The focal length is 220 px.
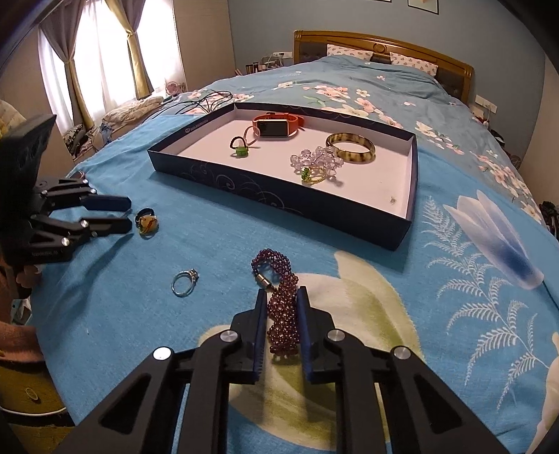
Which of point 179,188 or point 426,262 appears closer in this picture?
point 426,262

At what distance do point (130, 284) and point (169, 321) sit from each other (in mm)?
53

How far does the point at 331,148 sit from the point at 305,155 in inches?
1.35

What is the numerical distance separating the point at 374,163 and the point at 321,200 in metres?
0.123

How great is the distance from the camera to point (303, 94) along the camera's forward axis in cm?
56.9

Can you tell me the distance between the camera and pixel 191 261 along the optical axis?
15.2 cm

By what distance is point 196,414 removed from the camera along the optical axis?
3.8cm

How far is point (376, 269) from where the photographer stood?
138mm

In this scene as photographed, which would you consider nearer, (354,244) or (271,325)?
(271,325)

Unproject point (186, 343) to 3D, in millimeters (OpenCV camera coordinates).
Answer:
(-57, 70, 110)

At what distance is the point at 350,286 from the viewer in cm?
13.1

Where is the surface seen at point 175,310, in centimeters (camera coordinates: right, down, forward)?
(-7.0, 5.5, 12.5)

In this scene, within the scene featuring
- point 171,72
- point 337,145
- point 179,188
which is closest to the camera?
point 179,188

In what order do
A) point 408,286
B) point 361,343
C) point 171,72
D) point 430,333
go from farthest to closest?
point 171,72 > point 408,286 > point 430,333 > point 361,343

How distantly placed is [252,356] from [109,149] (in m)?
0.531

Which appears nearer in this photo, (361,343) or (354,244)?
(361,343)

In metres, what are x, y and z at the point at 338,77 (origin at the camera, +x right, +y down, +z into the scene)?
(0.290, -0.754, 0.871)

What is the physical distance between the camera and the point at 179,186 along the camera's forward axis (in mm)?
221

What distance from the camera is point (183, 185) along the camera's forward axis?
0.221 meters

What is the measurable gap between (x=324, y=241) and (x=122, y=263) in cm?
17.2

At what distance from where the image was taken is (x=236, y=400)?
0.087 m

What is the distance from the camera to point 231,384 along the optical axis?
0.305 feet

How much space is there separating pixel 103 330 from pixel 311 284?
16.2cm
